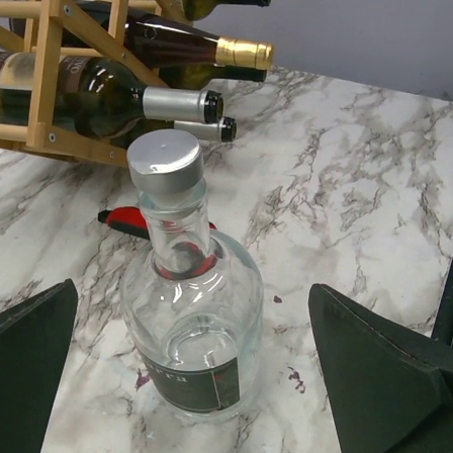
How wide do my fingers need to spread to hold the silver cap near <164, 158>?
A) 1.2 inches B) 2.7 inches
A)
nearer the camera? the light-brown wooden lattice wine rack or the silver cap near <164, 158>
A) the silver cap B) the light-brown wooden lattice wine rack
A)
